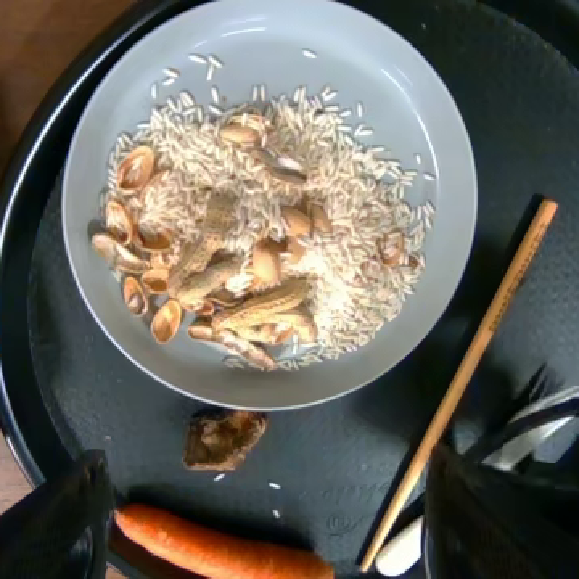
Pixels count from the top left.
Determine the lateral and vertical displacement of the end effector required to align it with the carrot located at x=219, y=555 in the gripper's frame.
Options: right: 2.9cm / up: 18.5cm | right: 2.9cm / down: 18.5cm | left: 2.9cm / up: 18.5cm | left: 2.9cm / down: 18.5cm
left: 2.9cm / down: 18.5cm
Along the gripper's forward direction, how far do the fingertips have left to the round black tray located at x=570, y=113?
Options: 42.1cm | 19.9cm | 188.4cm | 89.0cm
19.9cm
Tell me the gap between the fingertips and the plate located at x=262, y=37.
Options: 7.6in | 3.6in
7.6in
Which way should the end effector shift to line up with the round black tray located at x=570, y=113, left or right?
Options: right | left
right
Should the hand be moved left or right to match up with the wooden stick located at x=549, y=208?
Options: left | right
right
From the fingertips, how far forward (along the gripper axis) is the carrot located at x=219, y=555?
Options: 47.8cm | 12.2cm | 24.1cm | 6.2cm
12.2cm
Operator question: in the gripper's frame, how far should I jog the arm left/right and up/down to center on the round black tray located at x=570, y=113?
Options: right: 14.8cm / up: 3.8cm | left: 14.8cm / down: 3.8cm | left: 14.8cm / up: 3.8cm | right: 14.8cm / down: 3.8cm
right: 14.8cm / up: 3.8cm
